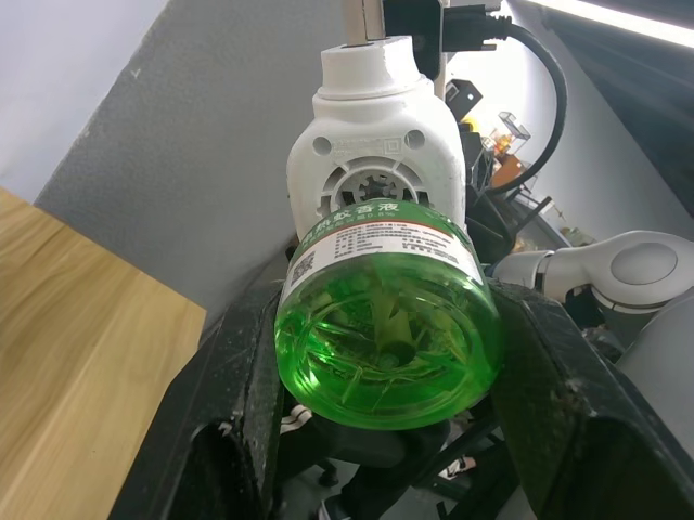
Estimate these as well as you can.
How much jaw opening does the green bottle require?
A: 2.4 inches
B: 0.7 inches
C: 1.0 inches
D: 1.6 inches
D

